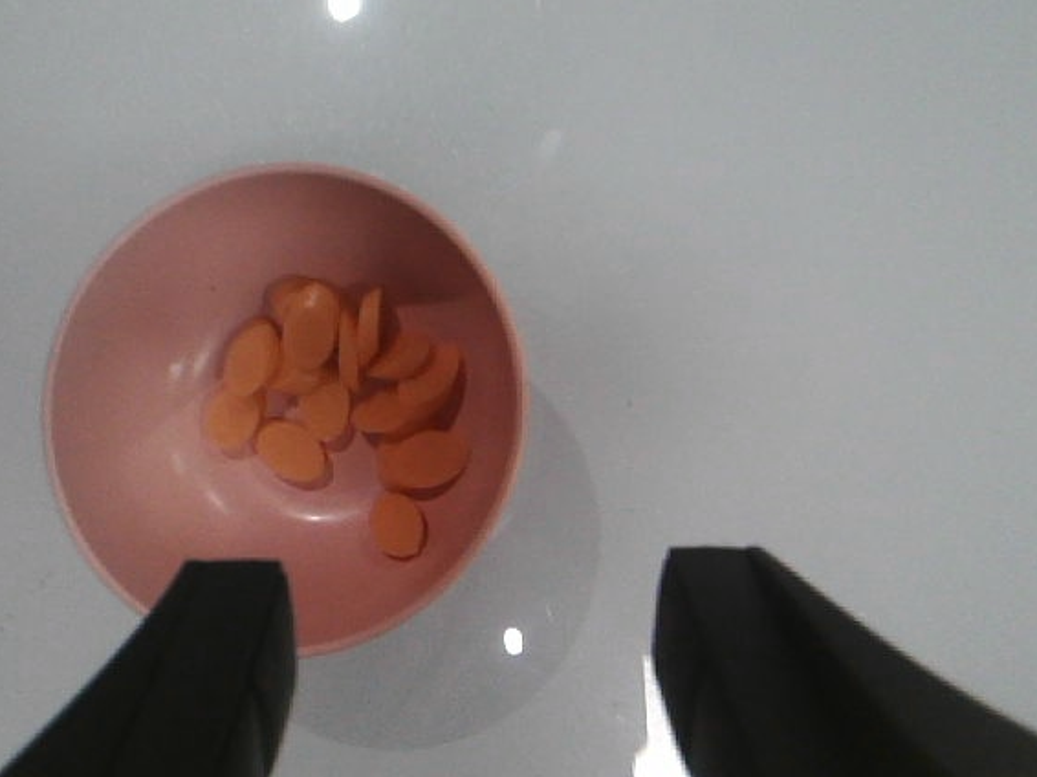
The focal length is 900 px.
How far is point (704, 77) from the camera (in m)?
0.30
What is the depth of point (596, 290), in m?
0.29
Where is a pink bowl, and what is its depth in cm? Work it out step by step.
Location: (151, 495)
Endpoints: (57, 340), (517, 464)
Span in pixels = sqrt((517 - 57)**2 + (464 - 340)**2) = 476 px
True span ~ 13.9 cm
Distance = focal length * true span / span in pixels = 900 * 13.9 / 476 = 26.3 cm
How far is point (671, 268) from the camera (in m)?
0.29
